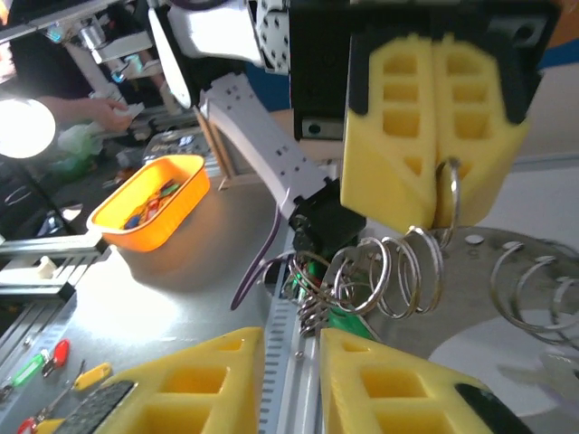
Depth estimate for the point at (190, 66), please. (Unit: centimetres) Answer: The point at (190, 66) sits 42.3 centimetres from the camera.
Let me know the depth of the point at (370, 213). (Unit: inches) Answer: The point at (370, 213) is at a depth of 4.3 inches.
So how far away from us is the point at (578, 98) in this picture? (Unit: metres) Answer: Measured from the camera, the point at (578, 98) is 0.592 metres away.
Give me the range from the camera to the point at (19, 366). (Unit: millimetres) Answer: The point at (19, 366) is at a depth of 522 millimetres.
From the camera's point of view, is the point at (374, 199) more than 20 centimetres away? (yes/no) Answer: no
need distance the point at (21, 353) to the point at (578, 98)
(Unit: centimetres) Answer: The distance separating the point at (21, 353) and the point at (578, 98) is roughly 99.0 centimetres.
